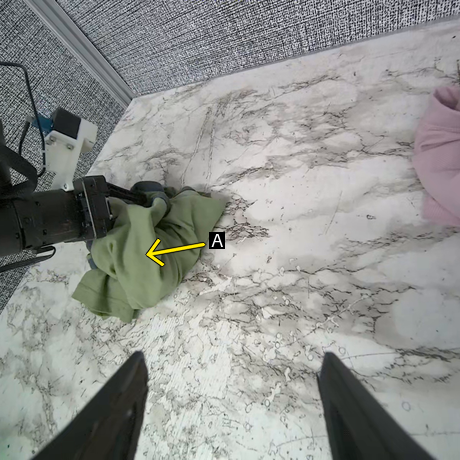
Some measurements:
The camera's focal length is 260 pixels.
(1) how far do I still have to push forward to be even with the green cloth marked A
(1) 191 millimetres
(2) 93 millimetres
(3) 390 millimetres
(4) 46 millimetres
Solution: 1
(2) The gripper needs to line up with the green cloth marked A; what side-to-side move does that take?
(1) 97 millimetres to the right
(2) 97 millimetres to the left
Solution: 2
